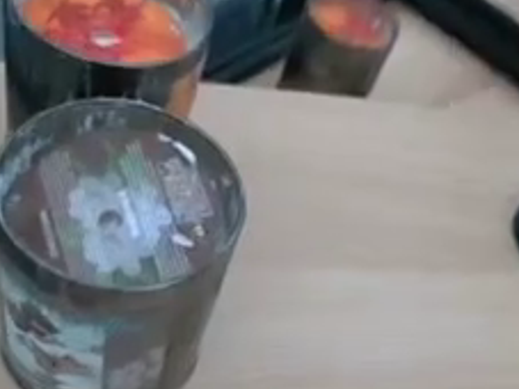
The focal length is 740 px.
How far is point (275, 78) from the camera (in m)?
0.633
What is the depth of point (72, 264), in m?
0.222
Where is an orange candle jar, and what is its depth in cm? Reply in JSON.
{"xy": [110, 8], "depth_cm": 29.6}
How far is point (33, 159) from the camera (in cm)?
23.3
